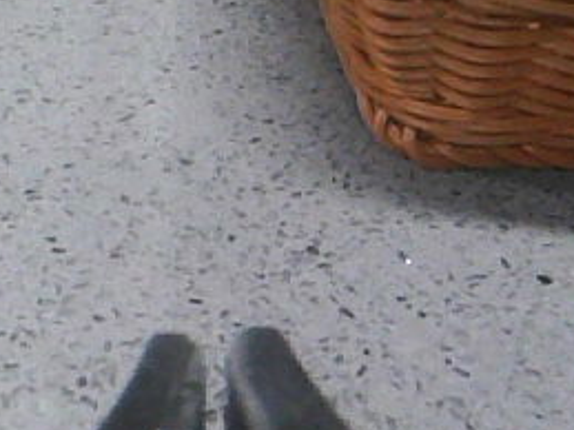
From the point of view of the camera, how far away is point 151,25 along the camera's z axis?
10.34 inches

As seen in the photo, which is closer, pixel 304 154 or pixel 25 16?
pixel 304 154

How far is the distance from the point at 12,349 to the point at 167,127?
0.235 ft

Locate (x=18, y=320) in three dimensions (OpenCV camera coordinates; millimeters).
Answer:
(-45, 18, 181)

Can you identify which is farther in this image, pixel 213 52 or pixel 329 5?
pixel 213 52

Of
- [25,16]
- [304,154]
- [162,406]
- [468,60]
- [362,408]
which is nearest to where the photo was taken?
[162,406]

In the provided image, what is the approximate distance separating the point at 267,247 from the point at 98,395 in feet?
0.162

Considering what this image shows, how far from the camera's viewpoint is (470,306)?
0.674ft

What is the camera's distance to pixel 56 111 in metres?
0.229

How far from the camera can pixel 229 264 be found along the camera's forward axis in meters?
0.202

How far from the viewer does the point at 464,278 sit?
0.212 meters

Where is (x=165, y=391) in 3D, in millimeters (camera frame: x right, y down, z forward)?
(-11, 15, 96)

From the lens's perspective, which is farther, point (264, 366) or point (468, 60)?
point (468, 60)

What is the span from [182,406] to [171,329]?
9.4 centimetres

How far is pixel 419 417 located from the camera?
182mm

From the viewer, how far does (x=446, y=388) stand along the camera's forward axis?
0.188 m

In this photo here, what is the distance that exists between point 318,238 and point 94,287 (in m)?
0.046

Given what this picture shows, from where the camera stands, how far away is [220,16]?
0.272 meters

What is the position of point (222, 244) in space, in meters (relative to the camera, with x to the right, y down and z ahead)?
(-0.012, 0.006, 0.206)

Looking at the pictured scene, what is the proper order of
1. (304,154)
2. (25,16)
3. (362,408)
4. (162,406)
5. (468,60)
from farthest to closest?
1. (25,16)
2. (304,154)
3. (468,60)
4. (362,408)
5. (162,406)

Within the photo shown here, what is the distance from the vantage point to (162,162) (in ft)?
0.729

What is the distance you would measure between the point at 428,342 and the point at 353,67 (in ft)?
0.221
